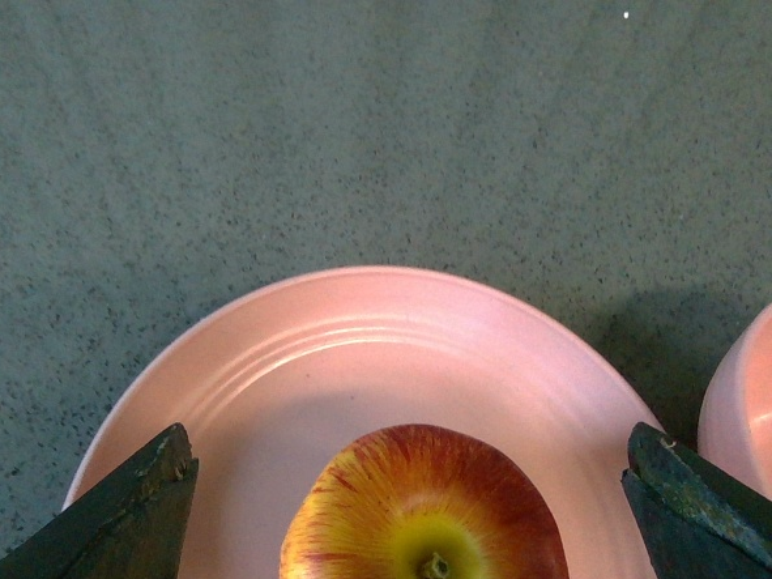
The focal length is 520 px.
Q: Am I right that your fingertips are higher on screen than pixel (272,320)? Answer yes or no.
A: No.
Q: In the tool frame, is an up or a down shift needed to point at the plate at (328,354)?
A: Go down.
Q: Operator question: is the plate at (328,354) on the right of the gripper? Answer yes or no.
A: No
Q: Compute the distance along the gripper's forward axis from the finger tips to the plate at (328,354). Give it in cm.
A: I'd say 9.4 cm.
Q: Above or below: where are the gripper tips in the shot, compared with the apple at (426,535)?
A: In the shot, the gripper tips are above the apple at (426,535).
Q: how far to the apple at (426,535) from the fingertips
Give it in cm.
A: approx 3.3 cm
